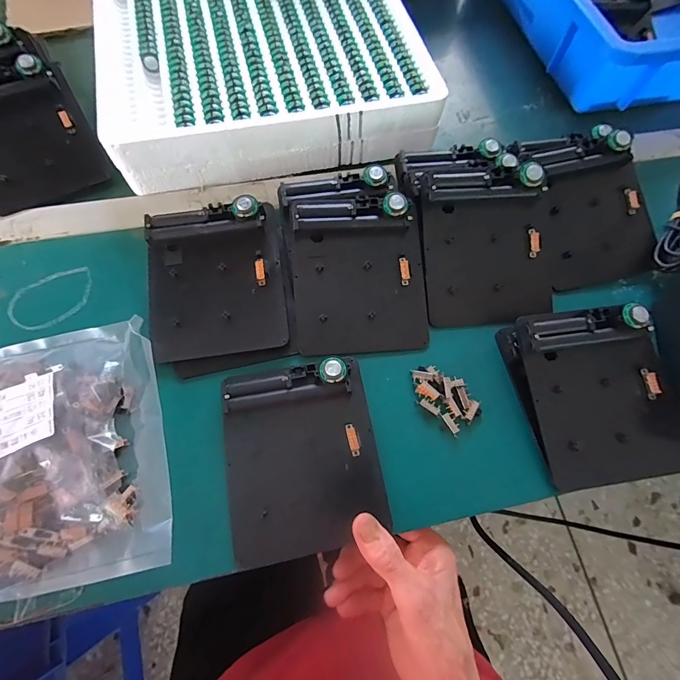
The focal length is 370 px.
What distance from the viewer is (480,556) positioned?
3.052ft

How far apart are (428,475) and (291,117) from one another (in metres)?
0.335

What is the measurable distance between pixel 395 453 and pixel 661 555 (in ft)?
3.730

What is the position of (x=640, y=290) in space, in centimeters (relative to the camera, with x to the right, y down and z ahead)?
(27.9, -4.6, 34.2)

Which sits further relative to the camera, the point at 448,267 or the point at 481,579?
the point at 481,579

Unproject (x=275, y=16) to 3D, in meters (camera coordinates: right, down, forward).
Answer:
(-0.070, -0.352, 0.400)

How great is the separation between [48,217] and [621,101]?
629 millimetres

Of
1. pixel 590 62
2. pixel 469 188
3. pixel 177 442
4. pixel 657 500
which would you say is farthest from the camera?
pixel 657 500

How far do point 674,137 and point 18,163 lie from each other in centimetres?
70.4

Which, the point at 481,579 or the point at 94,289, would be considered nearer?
the point at 94,289

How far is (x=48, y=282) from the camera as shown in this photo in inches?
12.64

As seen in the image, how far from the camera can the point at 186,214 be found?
12.26 inches

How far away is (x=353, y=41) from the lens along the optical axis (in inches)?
15.36

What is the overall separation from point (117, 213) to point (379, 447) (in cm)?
32.4

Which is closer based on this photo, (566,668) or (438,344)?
(438,344)

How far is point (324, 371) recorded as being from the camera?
27.8cm

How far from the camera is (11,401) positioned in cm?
24.8

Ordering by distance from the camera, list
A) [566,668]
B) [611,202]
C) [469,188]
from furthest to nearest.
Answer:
1. [566,668]
2. [611,202]
3. [469,188]

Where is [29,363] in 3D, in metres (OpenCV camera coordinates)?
(-0.234, 0.018, 0.277)

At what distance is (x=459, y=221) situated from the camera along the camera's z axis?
31.5cm

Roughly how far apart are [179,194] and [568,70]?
46.3cm

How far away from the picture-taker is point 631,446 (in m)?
0.282

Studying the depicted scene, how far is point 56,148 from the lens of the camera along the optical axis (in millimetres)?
359
